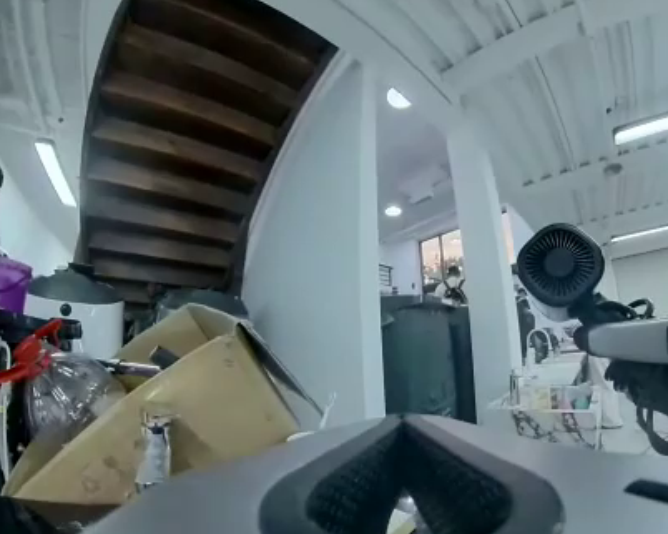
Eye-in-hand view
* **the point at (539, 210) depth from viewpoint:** 2.7 m.
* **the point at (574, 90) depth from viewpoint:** 1.2 m.
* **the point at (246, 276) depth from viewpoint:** 2.3 m.
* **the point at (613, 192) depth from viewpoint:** 2.0 m.
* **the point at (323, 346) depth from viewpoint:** 1.0 m.
